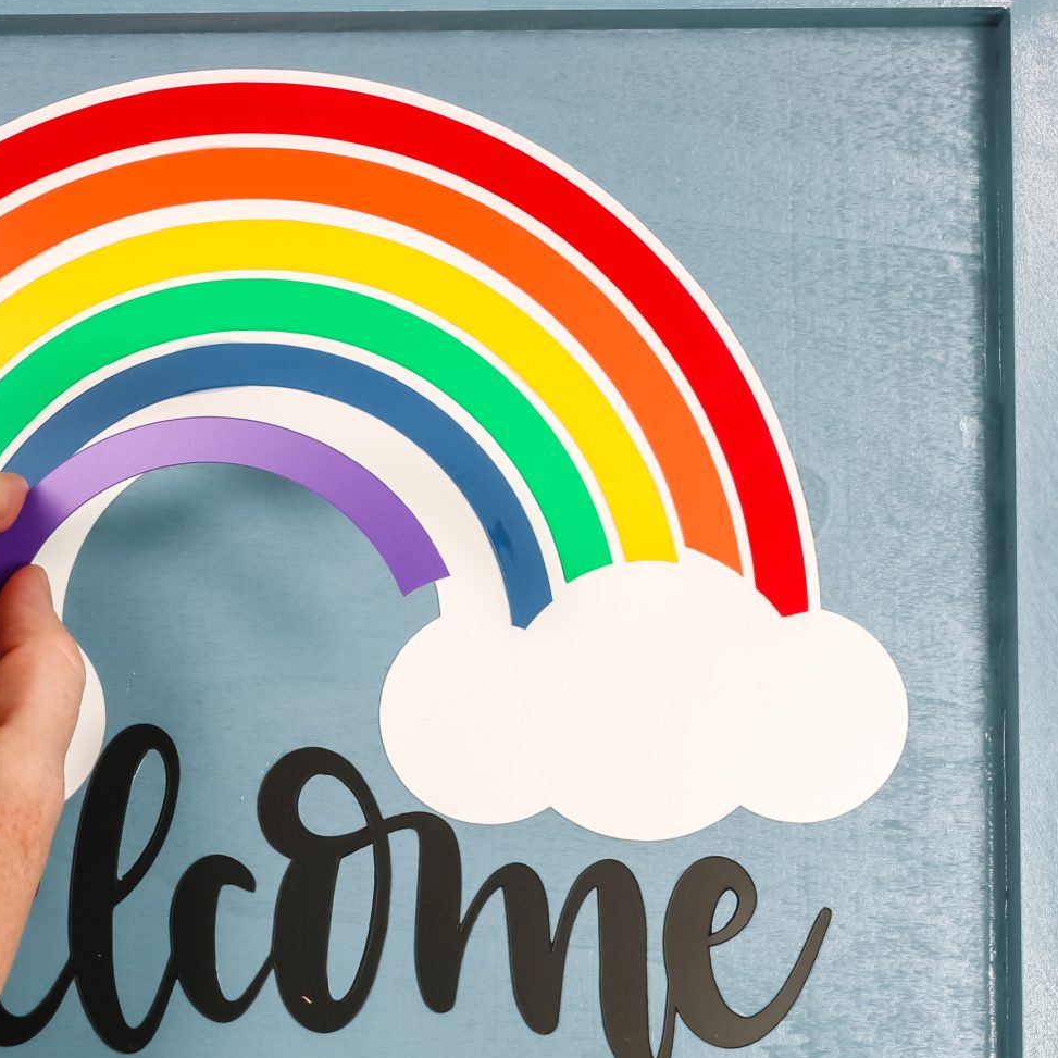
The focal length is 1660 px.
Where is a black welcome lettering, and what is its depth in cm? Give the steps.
Pixel: (432, 920)
Edge pixels: (72, 887), (807, 967)
Span in the image = sqrt((807 - 72)^2 + (967 - 887)^2) = 739 px
Actual span: about 18.3 cm
Distance = focal length * actual span / span in the image = 1660 * 18.3 / 739 = 41.1 cm
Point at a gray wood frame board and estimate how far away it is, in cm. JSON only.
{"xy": [283, 2], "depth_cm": 41.3}
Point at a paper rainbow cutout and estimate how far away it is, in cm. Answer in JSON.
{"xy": [344, 393], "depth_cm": 41.6}
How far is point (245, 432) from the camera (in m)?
0.415
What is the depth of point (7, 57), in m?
0.418
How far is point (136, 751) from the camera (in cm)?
41.2
